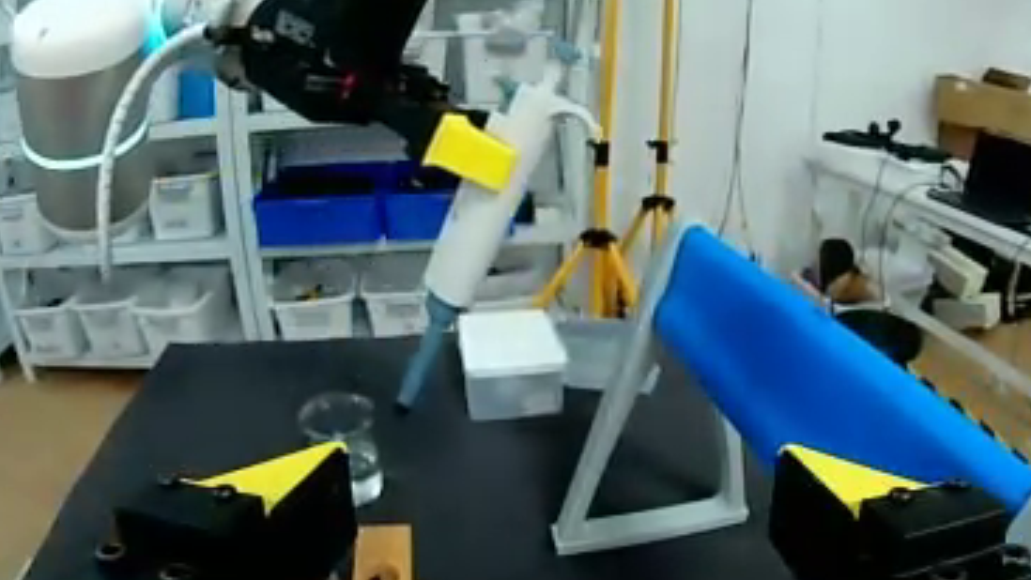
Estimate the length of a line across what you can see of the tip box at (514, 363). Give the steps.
Real size ~ 10.6 cm
Opposite edges: (462, 368), (566, 360)
Apparent size = sqrt((566 - 462)**2 + (368 - 360)**2) = 104 px
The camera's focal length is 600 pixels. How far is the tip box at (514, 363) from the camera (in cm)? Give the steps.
Distance from the camera = focal length * real size / apparent size = 600 * 10.6 / 104 = 61.2 cm
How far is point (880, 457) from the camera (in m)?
0.177
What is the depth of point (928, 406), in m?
0.167
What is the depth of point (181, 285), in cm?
190.3
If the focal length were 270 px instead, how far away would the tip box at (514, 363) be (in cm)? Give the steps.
Distance from the camera = focal length * real size / apparent size = 270 * 10.6 / 104 = 27.5 cm
